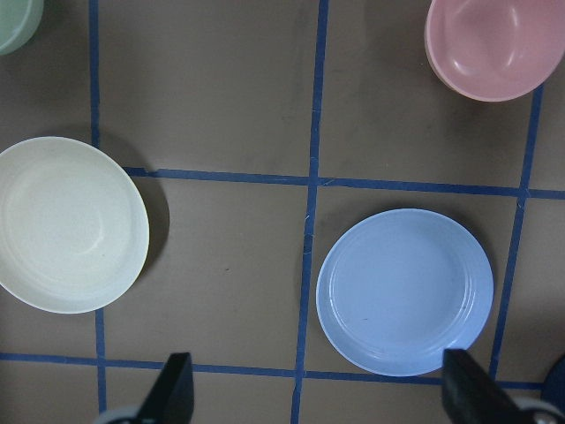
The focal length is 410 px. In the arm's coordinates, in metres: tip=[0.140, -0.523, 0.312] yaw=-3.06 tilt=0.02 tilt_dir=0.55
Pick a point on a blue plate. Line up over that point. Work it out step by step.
Blue plate: at (404, 289)
Spot straight below the gripper: (299, 229)
Offset right in the picture ≈ 0.123 m
Offset up in the picture ≈ -0.075 m
Picture right, in the arm's axes = (cos(yaw), sin(yaw)) = (cos(-3.06), sin(-3.06)) = (-0.997, -0.082)
Picture up, in the arm's axes = (-sin(yaw), cos(yaw)) = (0.082, -0.997)
Move = offset right · picture right + offset up · picture up = 0.123 · (-0.997, -0.082) + (-0.075) · (0.082, -0.997) = (-0.129, 0.065) m
Target = tip + move = (0.140, -0.523) + (-0.129, 0.065) = (0.011, -0.458) m
Length of the move = √((-0.129)² + 0.065²) = 0.144 m
Already lined up (within 0.02 m)? 0.144 ≥ 0.02, so no
